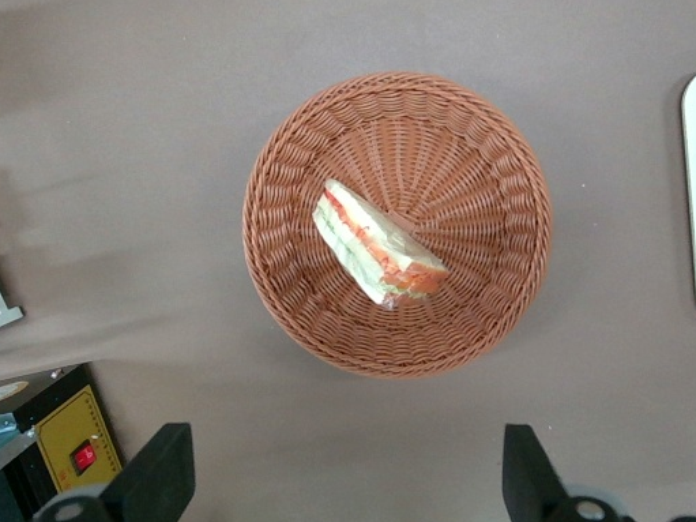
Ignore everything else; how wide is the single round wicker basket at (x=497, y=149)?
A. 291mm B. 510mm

A

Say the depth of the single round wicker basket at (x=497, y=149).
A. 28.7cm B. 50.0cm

B

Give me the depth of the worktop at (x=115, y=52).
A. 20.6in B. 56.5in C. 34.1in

A

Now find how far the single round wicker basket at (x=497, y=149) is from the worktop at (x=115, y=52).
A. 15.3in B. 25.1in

A

